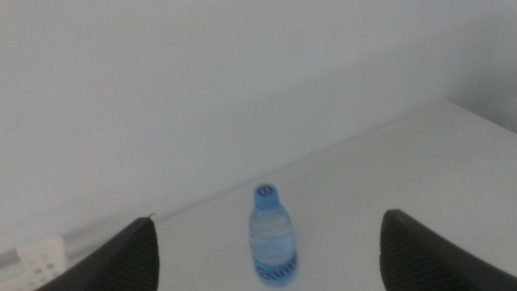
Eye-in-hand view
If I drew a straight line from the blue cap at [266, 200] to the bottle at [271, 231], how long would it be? 45 millimeters
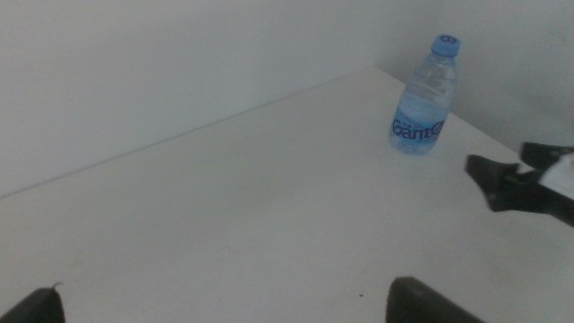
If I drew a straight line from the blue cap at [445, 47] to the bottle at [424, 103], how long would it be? 75 millimeters
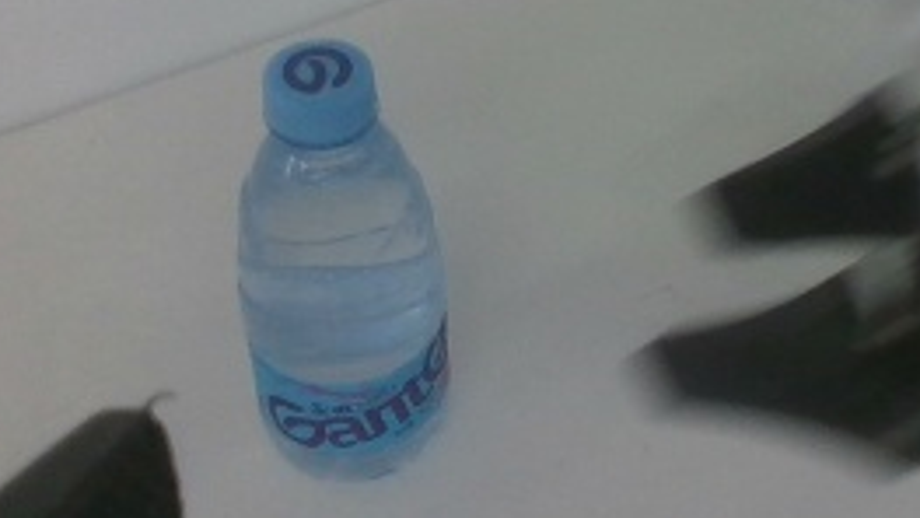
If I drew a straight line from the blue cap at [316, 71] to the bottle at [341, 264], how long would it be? 60 millimeters
